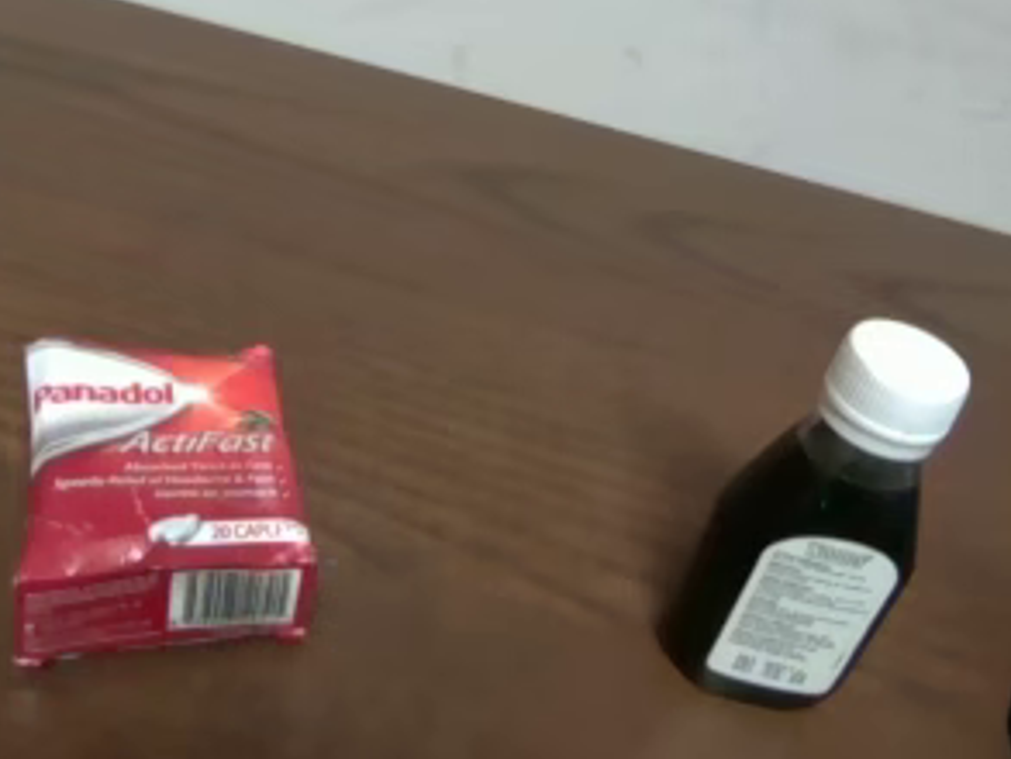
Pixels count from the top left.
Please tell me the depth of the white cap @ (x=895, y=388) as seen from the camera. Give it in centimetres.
25.5 centimetres
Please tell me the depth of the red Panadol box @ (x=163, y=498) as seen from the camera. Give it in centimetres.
27.5 centimetres
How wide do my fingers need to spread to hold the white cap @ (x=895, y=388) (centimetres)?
3.0 centimetres
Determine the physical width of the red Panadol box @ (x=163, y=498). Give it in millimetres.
65 millimetres
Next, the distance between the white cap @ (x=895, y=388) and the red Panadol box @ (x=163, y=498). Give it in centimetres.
17.5 centimetres
